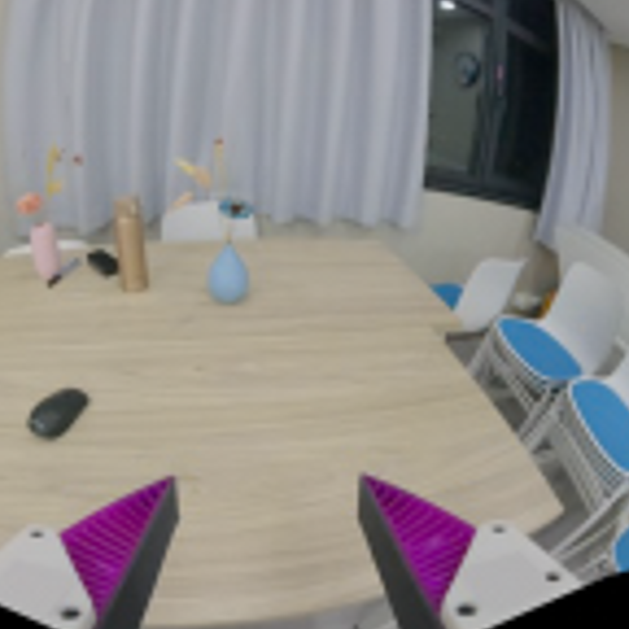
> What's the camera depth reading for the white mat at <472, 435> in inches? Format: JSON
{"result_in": null}
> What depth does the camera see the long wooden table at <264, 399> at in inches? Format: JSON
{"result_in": 22.5}
